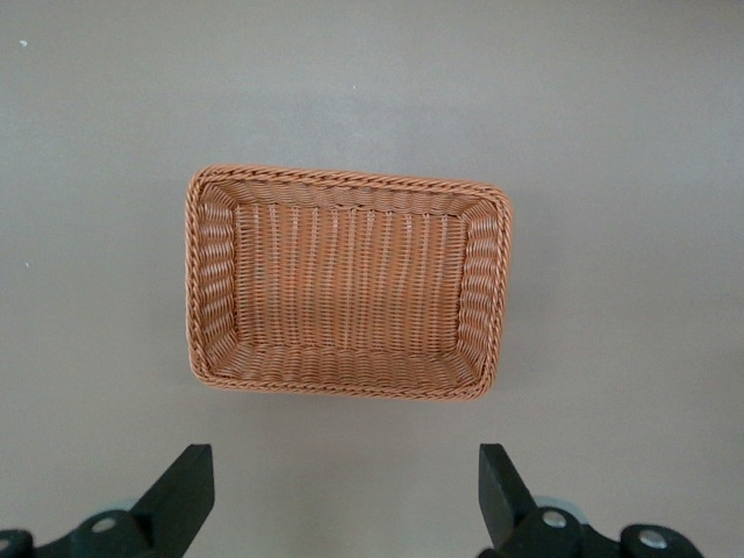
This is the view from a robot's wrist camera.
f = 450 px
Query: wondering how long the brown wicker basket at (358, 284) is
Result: About 13.4 inches, I think.
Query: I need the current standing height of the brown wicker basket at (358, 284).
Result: Its top is 2.3 inches up.
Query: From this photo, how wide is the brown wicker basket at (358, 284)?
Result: Around 9.5 inches across.
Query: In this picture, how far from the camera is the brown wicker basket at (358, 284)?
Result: Approximately 21.3 inches.
